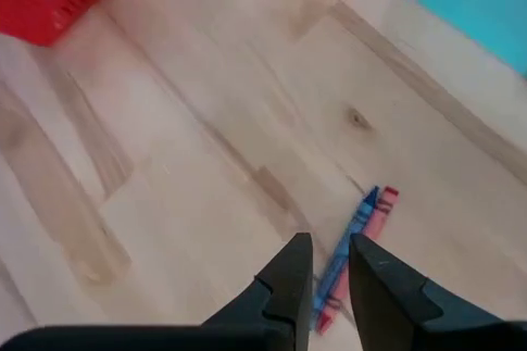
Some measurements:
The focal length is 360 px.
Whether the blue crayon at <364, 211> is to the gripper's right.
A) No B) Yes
B)
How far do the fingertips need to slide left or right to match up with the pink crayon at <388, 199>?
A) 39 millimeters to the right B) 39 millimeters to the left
A)
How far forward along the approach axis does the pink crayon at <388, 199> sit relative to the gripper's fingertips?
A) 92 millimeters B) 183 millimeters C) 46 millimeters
A)
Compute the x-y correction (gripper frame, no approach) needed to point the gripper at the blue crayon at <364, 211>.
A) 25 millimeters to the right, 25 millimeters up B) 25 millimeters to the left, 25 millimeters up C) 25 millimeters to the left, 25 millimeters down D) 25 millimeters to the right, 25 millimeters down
D)
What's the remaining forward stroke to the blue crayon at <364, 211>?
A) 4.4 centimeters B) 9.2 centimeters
B)
